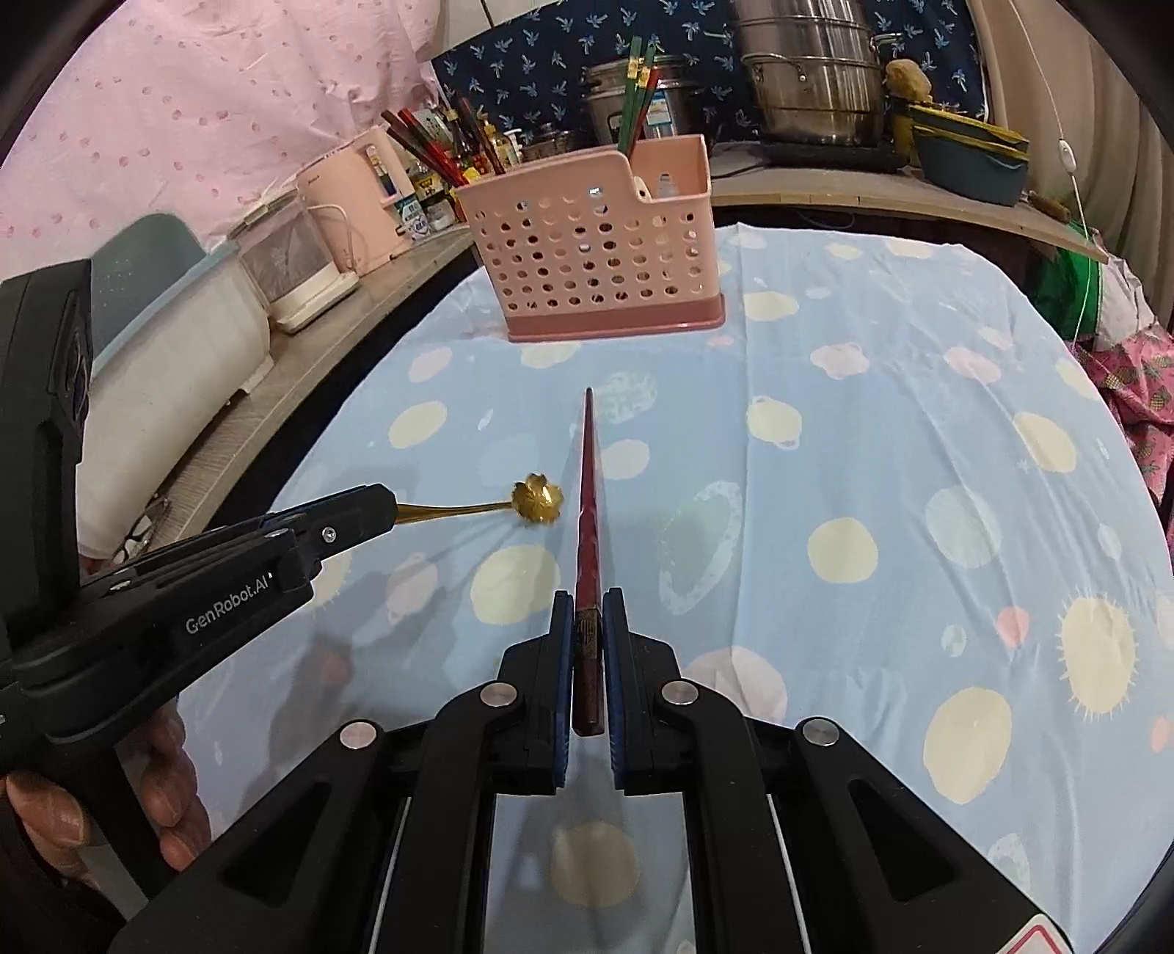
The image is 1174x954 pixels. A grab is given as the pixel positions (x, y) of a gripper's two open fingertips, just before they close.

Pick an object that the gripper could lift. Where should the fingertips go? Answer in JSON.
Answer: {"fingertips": [[505, 542], [569, 464]]}

